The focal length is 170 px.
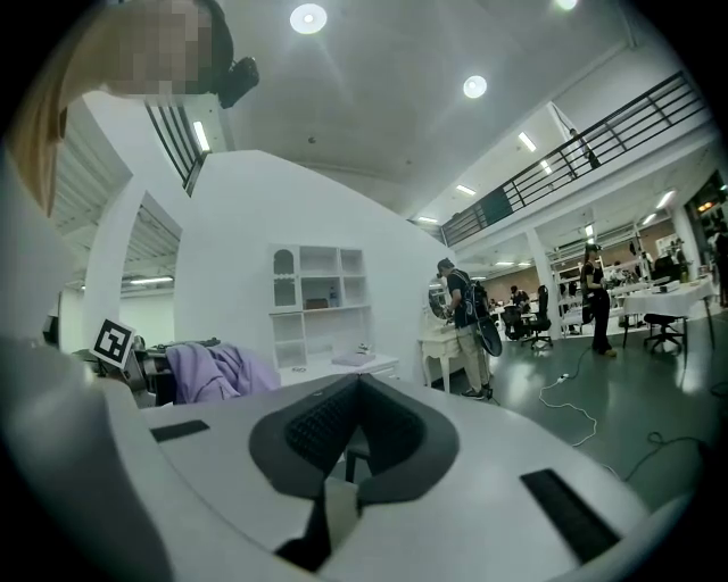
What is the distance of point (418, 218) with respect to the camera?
7.055 metres

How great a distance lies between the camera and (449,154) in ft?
13.318

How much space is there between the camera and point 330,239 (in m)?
2.043

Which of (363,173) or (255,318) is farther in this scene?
(363,173)

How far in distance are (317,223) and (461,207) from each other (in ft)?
25.078

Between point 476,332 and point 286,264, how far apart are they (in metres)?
2.117

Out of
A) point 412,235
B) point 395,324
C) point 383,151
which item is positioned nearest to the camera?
point 395,324

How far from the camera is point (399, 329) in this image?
2115 mm

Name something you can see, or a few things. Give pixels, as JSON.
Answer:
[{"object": "clothing", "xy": [216, 370]}]

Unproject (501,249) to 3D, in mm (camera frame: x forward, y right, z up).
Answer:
(4001, 3886, 1132)

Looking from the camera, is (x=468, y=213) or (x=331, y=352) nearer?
(x=331, y=352)

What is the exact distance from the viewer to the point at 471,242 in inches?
162.61

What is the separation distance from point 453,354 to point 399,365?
2.159 feet

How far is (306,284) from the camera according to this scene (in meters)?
1.730

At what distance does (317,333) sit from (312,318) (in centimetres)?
16.7

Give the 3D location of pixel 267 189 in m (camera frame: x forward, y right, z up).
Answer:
(1.887, -1.232, 1.311)

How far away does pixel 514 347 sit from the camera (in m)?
2.809

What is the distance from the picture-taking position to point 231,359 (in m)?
0.279
